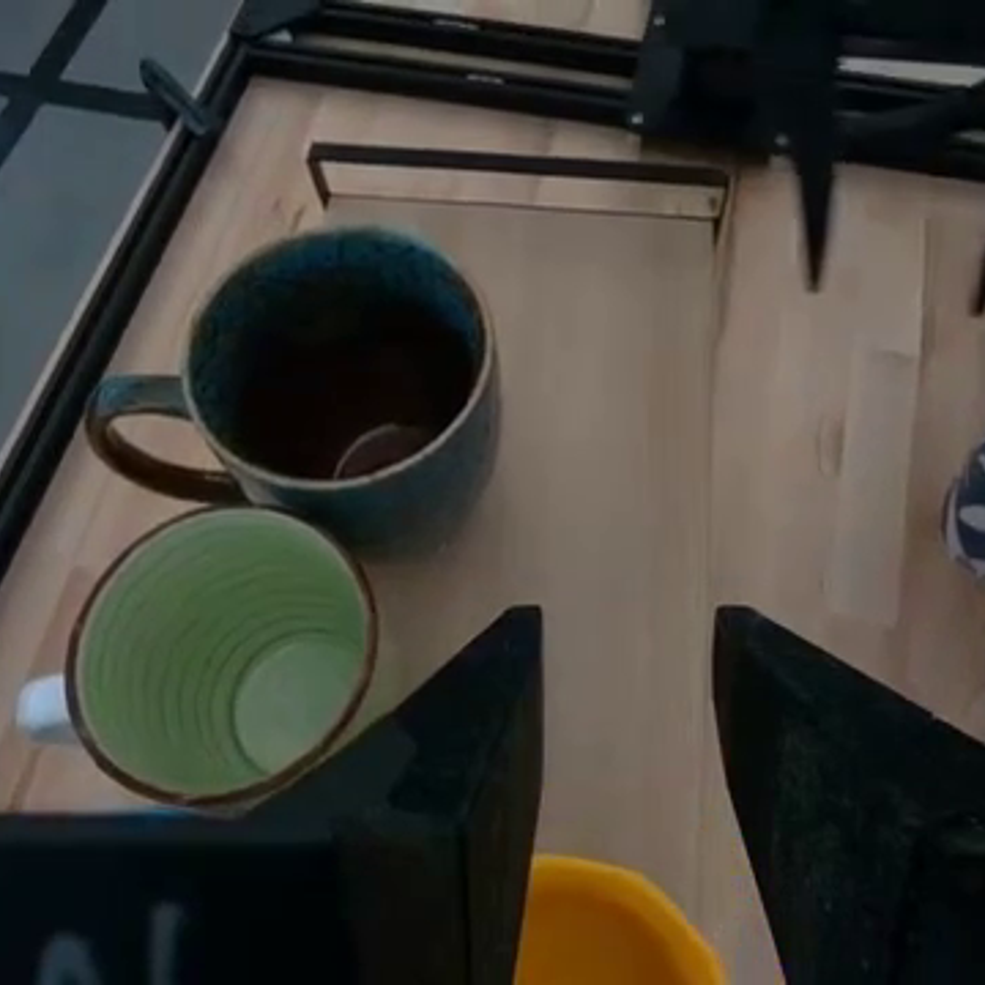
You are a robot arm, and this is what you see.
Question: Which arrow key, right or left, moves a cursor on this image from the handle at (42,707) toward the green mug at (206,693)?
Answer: right

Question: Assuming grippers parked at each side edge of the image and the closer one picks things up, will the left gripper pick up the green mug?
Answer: yes

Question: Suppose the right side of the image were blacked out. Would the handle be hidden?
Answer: no

